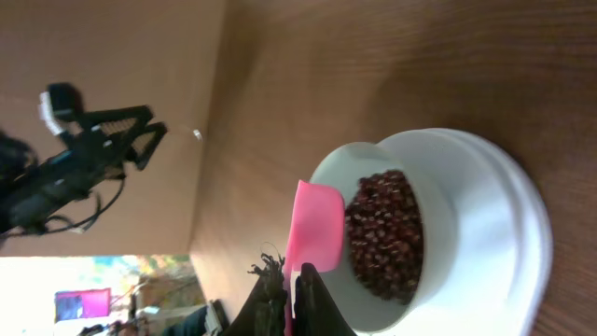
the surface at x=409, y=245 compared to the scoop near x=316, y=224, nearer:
The scoop near x=316, y=224.
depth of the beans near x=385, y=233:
22 cm.
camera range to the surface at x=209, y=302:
68 cm.
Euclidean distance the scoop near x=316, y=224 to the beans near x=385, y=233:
13 cm.
